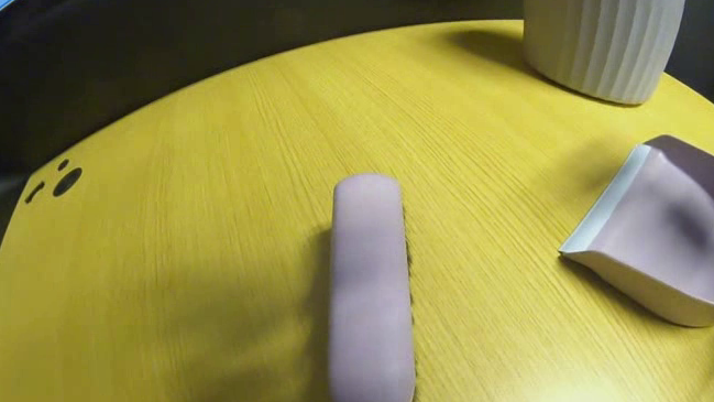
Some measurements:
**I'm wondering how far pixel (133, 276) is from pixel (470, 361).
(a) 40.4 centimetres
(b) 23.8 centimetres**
(b)

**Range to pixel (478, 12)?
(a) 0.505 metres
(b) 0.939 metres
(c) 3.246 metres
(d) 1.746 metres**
(a)

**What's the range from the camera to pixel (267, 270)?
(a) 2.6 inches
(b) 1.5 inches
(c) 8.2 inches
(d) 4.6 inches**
(c)

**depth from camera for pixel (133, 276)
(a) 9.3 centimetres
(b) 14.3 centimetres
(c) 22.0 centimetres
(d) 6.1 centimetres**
(c)

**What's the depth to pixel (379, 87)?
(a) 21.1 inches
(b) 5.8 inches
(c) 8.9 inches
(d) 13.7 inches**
(d)

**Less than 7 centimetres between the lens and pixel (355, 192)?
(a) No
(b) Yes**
(a)

